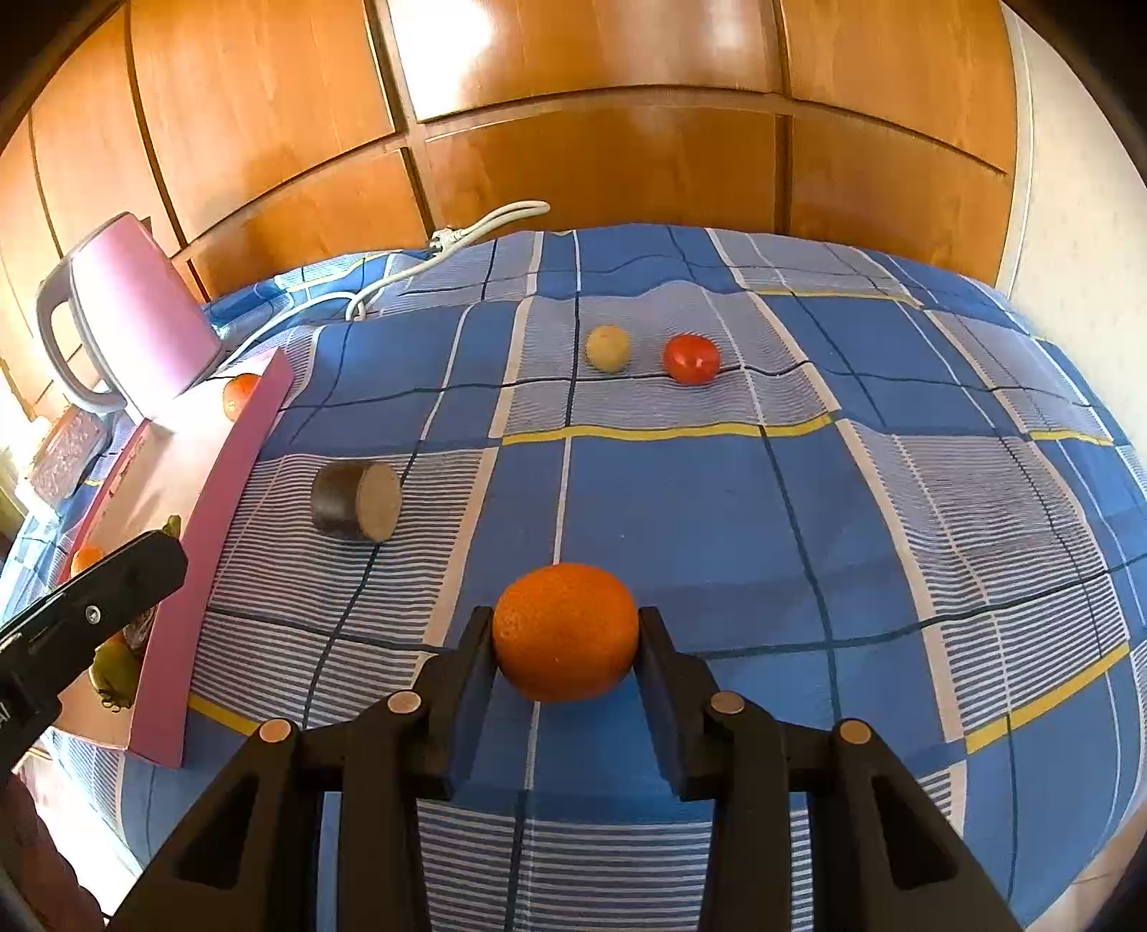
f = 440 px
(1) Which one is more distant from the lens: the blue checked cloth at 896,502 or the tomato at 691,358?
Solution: It's the tomato.
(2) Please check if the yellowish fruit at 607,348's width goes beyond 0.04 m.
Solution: No
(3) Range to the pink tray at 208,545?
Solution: It's about 0.172 m away.
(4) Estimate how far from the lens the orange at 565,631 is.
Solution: Maybe 0.098 m.
